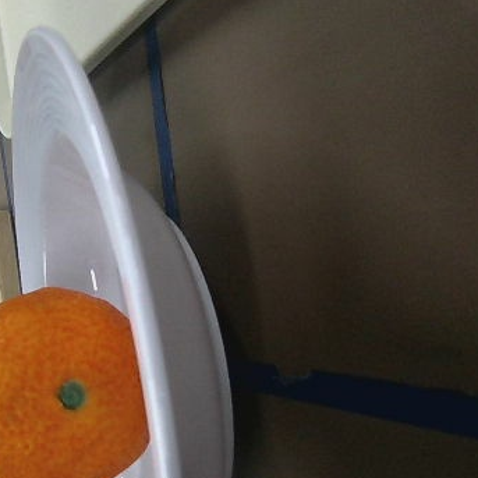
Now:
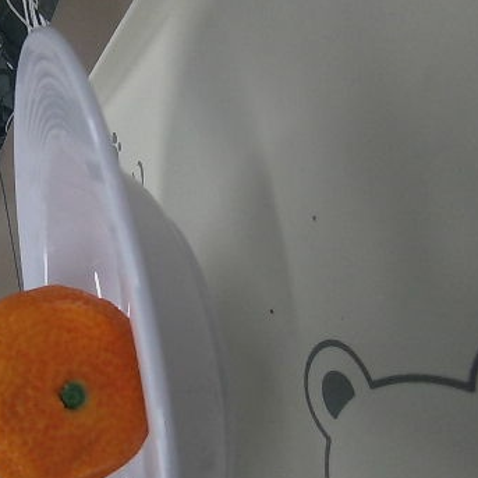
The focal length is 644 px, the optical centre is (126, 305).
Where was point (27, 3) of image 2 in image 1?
out of view
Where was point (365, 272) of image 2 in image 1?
out of view
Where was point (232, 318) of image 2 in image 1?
out of view
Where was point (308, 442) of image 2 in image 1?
out of view
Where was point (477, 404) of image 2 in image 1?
out of view
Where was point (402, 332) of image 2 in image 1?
out of view
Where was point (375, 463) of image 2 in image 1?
out of view
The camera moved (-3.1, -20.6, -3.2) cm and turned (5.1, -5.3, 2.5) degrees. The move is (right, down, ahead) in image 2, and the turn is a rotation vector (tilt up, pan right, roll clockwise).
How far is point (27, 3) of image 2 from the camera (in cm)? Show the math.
Same point in image 1: out of view, so can't triangulate
Depth ≈ 63.8 cm
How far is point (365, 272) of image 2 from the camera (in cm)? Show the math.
Same point in image 1: out of view, so can't triangulate
Depth ≈ 18.2 cm
